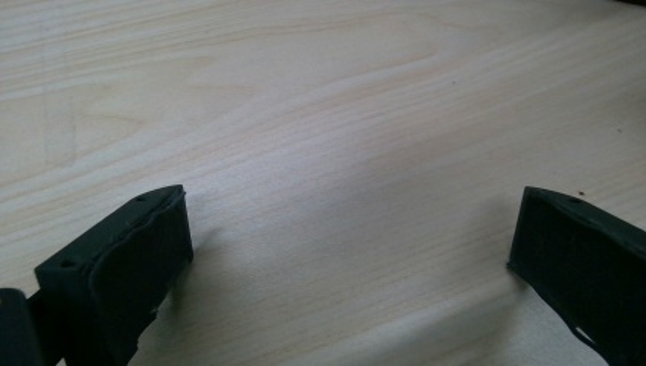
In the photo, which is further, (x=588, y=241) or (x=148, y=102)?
(x=148, y=102)

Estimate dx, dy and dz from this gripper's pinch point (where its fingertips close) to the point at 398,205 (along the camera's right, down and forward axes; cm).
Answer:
(1.7, 0.2, 0.6)

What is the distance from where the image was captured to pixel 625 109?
0.139 metres

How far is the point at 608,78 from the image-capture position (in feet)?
0.478

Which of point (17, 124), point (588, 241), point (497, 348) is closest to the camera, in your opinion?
point (588, 241)

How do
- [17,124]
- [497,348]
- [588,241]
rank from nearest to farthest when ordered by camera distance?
1. [588,241]
2. [497,348]
3. [17,124]

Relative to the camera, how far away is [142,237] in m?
0.069

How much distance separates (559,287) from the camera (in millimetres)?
77

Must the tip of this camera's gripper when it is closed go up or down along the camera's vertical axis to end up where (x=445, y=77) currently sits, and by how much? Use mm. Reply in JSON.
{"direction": "up", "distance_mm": 53}

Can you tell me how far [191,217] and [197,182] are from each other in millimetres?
14

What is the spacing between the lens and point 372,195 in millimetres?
120

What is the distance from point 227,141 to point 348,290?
0.073m

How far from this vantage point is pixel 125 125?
0.134 m

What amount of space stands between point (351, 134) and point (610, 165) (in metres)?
0.101

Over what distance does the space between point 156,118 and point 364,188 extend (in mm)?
90

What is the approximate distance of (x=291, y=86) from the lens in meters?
0.144

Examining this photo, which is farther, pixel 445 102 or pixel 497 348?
pixel 445 102

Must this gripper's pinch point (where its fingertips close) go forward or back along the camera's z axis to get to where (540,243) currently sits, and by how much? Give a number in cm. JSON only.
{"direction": "back", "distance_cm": 3.1}

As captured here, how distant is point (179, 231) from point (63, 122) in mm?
95

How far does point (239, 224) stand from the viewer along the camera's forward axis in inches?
4.57

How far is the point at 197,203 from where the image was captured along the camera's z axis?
0.391 ft

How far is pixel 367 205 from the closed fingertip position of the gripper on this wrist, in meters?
0.009

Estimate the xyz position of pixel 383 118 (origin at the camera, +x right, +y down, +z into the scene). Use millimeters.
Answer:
(25, -26, 135)

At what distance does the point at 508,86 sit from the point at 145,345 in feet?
0.555

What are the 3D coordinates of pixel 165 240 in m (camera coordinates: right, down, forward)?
(-0.037, 0.014, 0.077)

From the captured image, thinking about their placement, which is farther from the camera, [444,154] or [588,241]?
[444,154]

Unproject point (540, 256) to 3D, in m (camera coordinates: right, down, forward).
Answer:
(0.055, 0.019, 0.082)
